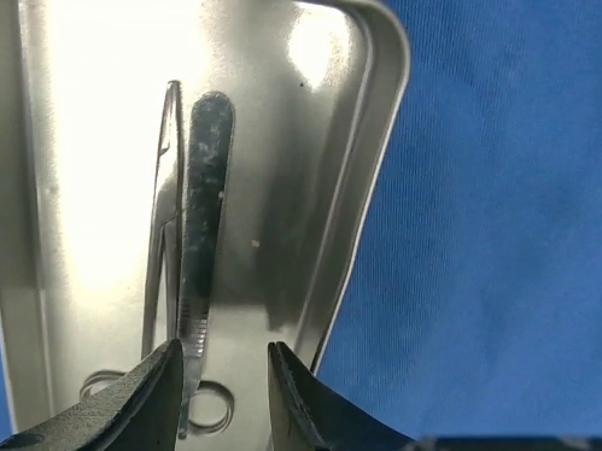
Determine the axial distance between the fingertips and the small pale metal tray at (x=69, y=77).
4 centimetres.
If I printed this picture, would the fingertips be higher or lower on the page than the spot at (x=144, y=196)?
Lower.
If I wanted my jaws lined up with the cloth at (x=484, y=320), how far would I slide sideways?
9 centimetres to the right.
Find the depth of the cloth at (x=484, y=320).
16 centimetres.
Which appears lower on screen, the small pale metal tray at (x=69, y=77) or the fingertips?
The fingertips.
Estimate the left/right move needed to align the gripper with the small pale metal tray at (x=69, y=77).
4 centimetres to the left.
